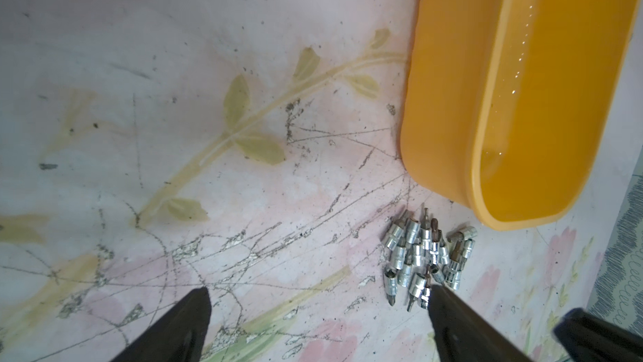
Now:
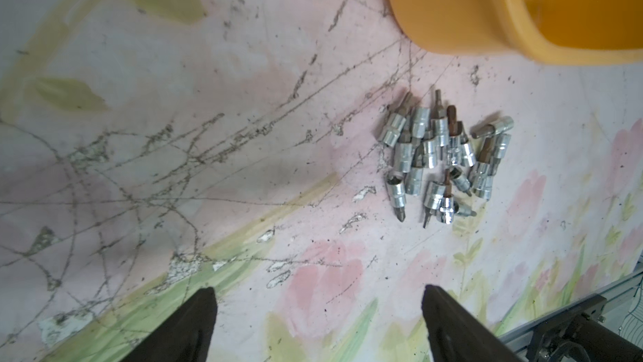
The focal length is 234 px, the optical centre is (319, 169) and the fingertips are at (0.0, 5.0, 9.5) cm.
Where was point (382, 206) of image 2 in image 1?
[378, 291]
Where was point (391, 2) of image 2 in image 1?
[401, 152]
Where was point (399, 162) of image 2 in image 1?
[395, 259]
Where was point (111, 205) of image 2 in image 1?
[189, 287]
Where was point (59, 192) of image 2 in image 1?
[157, 278]
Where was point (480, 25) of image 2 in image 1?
[455, 188]
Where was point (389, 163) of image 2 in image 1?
[387, 259]
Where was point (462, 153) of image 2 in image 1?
[440, 254]
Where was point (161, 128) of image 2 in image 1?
[238, 232]
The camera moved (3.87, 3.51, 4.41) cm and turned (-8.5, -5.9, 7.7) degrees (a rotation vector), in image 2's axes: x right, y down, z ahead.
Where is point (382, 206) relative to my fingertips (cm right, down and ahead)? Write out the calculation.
In image 1: (378, 291)
Lens distortion: small, but non-square pixels can throw off triangulation
Estimated depth: about 16.1 cm
Right of the camera: about 4.4 cm
Down from the camera: about 2.4 cm
Offset = (right, down, depth) - fingertips = (4.4, 2.4, 16.1) - (0.0, 5.0, 9.5) = (4.4, -2.6, 6.6) cm
Would the fingertips close on that exact spot? no
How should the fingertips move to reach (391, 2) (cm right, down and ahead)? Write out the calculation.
In image 1: (401, 152)
Lens distortion: small, but non-square pixels can throw off triangulation
Estimated depth: about 11.8 cm
Right of the camera: about 3.7 cm
Down from the camera: about -7.9 cm
Offset = (right, down, depth) - fingertips = (3.7, -7.9, 11.8) - (0.0, 5.0, 9.5) = (3.7, -12.9, 2.3) cm
Would the fingertips close on that exact spot? no
